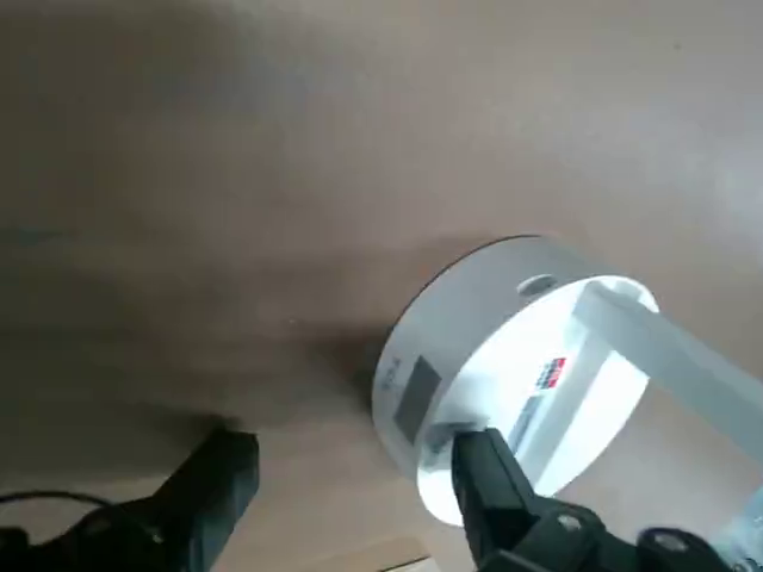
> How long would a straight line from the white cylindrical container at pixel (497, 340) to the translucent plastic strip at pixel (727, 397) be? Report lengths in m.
It's about 0.059 m.
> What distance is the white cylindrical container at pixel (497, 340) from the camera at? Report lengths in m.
Close to 0.142 m.
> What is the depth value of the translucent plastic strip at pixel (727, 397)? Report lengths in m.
It's about 0.111 m away.
